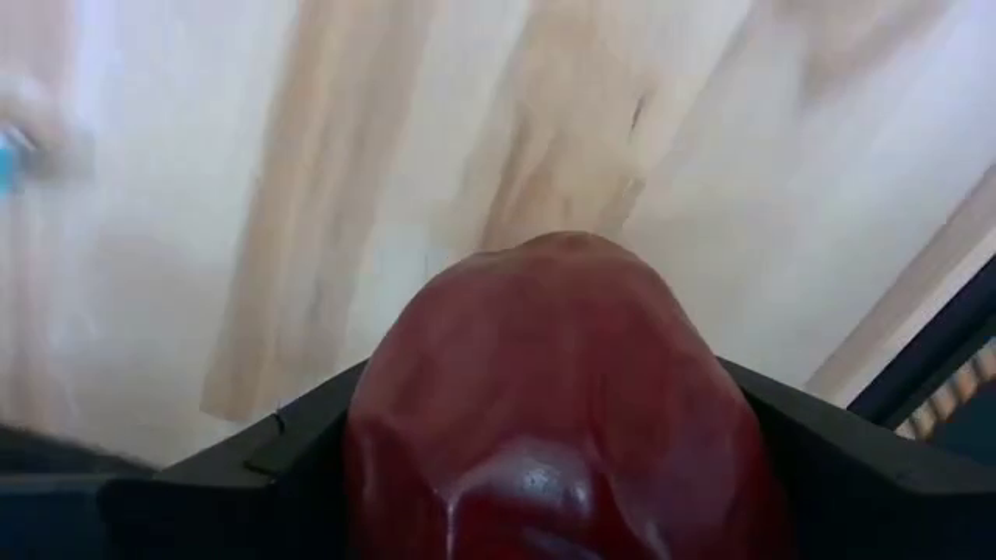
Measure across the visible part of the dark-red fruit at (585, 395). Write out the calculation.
Real size ≈ 5.8 cm
Endpoints: (354, 395), (743, 395)
Apparent size = 743 − 354 = 389 px
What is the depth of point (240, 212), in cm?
12.8
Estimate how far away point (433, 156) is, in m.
0.12
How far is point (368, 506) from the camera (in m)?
0.07
